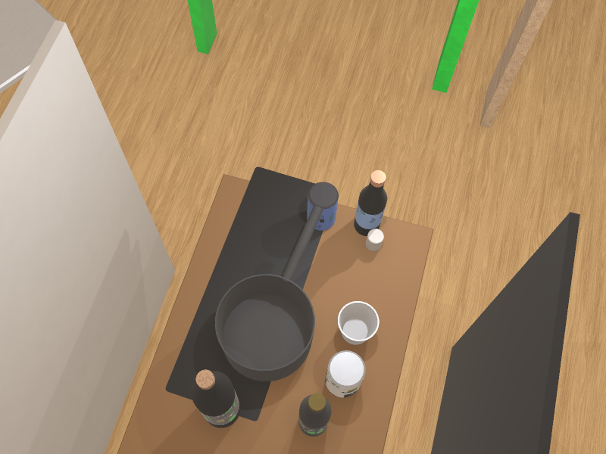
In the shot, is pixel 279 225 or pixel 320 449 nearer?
pixel 320 449

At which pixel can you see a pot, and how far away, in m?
(268, 319), 1.469 m

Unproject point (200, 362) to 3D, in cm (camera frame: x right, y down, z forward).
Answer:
(-21.7, 28.5, 143.3)

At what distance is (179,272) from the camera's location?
8.059 ft

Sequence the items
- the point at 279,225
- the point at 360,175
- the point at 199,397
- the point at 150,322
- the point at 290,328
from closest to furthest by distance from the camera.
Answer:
the point at 199,397, the point at 290,328, the point at 279,225, the point at 150,322, the point at 360,175

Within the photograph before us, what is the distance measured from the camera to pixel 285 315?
1.473 metres

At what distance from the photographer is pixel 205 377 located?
3.673 feet

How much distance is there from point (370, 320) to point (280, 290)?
20.2cm

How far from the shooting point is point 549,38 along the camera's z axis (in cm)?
292.2

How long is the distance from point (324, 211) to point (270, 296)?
0.222 meters

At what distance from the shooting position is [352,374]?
4.322 feet

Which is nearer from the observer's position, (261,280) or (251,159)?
(261,280)

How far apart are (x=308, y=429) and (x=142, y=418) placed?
1.151 ft

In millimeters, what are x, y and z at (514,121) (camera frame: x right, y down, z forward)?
(857, -427, 2745)

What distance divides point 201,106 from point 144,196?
454mm

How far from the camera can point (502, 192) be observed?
261.0cm

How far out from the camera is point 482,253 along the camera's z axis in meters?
2.504

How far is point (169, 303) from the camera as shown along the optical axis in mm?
2407
